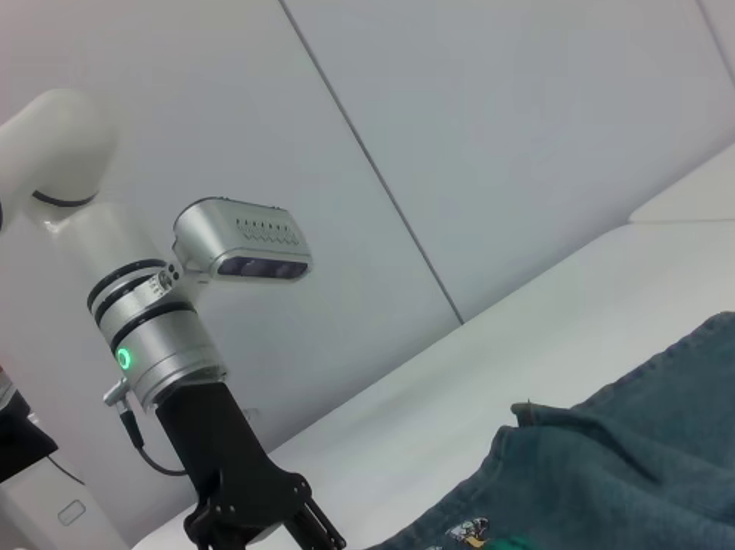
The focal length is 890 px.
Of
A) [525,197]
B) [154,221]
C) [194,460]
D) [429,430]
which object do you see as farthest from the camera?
[525,197]

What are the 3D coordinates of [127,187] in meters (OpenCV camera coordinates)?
(-0.214, -0.079, 0.800)

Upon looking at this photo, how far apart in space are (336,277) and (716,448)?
17.92 inches

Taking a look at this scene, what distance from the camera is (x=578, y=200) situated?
0.94 meters

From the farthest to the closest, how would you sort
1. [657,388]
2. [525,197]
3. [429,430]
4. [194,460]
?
[525,197]
[429,430]
[657,388]
[194,460]

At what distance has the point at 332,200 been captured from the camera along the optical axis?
86.0cm

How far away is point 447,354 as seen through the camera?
0.85 meters

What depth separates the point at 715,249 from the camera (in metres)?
0.73

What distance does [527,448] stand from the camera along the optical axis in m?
0.55

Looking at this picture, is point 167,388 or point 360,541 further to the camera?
point 360,541

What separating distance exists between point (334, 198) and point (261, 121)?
0.331ft

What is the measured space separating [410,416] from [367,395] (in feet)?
0.37

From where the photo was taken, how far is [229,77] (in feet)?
2.67

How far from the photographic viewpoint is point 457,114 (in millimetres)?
884

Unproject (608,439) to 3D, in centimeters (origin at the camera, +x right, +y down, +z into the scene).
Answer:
(13.6, 9.3, 50.9)

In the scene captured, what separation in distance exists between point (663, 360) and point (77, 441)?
526 millimetres

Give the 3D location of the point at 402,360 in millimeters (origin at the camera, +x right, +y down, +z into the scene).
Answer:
(36, 86, 906)

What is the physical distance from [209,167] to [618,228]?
0.42 m

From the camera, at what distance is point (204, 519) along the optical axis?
18.20 inches

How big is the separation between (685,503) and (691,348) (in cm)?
18.7

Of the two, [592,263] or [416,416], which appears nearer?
[416,416]

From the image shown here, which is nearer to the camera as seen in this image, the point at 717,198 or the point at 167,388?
the point at 167,388

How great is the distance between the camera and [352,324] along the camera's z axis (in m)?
0.89
